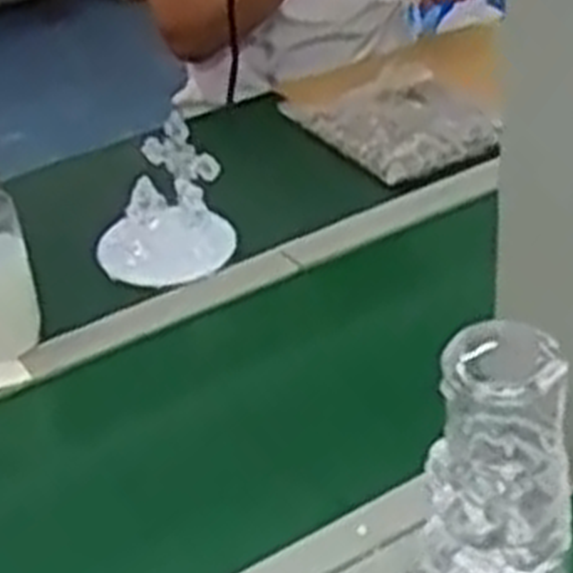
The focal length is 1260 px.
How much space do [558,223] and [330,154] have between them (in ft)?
1.825

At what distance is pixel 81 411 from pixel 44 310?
0.421 feet

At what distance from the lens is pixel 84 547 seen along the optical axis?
932 mm

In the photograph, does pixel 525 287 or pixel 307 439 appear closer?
pixel 525 287

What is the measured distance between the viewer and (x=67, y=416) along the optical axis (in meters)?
1.005

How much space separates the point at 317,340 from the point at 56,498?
261mm

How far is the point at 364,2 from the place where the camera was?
1538mm

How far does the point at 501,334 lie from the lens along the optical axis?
1.789 feet

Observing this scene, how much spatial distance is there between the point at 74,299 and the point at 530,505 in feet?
2.189

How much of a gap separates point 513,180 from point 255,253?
0.453 m

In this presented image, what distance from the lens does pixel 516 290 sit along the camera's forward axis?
0.831m

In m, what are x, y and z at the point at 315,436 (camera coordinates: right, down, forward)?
(0.024, 0.121, 1.016)

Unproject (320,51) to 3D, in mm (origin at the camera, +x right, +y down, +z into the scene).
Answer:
(44, -298, 1600)

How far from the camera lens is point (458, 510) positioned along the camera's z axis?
553 millimetres

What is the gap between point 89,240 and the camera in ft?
3.870

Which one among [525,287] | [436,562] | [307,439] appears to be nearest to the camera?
[436,562]

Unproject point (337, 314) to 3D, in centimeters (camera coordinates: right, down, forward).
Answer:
(4.5, 2.4, 109.2)

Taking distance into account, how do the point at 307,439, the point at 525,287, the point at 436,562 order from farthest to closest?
the point at 307,439
the point at 525,287
the point at 436,562

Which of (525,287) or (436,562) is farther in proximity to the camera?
(525,287)

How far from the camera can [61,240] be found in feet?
3.822

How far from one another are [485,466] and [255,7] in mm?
975

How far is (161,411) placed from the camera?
1013 millimetres
